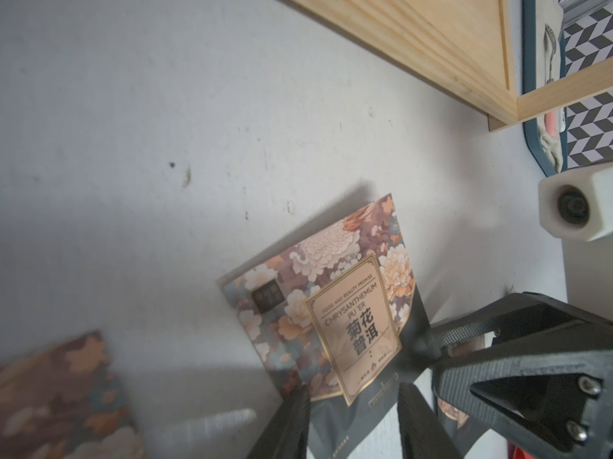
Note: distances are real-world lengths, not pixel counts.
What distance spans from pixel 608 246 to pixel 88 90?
207 mm

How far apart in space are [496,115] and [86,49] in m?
0.244

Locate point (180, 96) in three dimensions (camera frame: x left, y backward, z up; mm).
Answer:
(35, -83, 36)

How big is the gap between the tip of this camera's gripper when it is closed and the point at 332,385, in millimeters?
15

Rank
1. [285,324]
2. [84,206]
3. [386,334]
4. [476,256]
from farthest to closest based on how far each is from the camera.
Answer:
[476,256], [386,334], [285,324], [84,206]

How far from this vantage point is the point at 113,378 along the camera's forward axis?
69mm

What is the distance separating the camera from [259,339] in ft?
0.296

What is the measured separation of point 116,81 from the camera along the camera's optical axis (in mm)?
75

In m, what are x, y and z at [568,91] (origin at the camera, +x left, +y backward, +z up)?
(-0.207, -0.184, 0.104)

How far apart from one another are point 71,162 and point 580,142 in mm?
770

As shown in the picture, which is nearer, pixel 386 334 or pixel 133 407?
pixel 133 407

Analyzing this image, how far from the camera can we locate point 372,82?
0.134m

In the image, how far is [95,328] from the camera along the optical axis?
68mm

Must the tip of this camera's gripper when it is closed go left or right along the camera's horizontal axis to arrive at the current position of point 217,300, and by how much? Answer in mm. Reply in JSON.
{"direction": "left", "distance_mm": 40}

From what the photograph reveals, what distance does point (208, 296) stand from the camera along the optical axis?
0.083 metres

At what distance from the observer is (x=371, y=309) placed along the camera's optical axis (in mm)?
116

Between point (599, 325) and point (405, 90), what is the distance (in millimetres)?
150

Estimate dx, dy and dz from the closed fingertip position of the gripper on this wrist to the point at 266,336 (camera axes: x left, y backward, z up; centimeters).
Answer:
(2.7, -0.1, 2.1)

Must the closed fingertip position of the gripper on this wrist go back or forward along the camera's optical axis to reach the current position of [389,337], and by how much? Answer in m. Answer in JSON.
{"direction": "forward", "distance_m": 0.031}

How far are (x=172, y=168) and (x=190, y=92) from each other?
0.023 meters

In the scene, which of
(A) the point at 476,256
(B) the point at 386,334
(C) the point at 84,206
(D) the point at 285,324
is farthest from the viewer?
(A) the point at 476,256

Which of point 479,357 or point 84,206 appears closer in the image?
point 84,206

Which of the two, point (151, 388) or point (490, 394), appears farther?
point (490, 394)

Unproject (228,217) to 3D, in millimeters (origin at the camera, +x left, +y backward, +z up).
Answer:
(24, -88, 3)

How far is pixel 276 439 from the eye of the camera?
6.3cm

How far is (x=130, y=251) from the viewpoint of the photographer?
7.3 cm

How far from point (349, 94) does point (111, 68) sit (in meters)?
0.088
